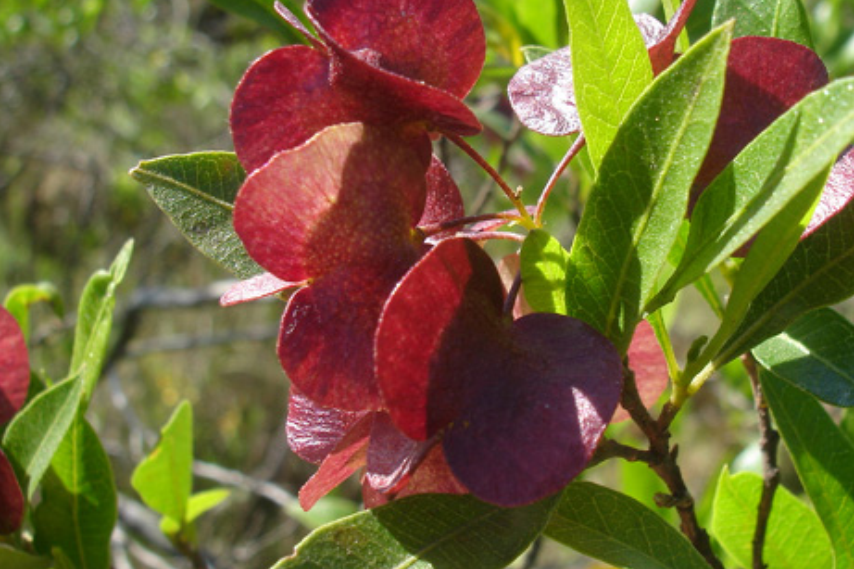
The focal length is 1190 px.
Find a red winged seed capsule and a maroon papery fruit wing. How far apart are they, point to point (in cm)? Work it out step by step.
Red winged seed capsule: at (367, 52), depth ≈ 10.6 cm
Maroon papery fruit wing: at (438, 336), depth ≈ 10.1 cm
Gap across the image ≈ 2.6 cm
Depth gap = 10.6 - 10.1 = 0.5 cm
Distance = sqrt(gap across the image^2 + depth gap^2) = sqrt(2.6^2 + 0.5^2) = 2.6 cm
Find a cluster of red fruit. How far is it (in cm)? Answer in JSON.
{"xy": [399, 254], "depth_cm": 10.5}
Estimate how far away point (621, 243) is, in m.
0.110
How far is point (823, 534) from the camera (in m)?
0.145
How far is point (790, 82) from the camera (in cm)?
11.0
